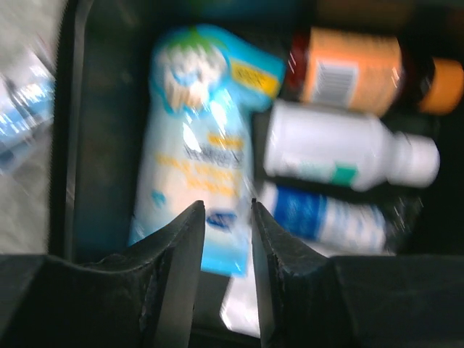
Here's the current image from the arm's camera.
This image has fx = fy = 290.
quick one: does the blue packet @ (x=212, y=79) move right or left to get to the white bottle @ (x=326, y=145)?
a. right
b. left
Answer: a. right
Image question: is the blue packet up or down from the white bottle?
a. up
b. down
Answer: a. up
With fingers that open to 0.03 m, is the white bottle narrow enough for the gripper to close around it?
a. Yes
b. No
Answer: b. No
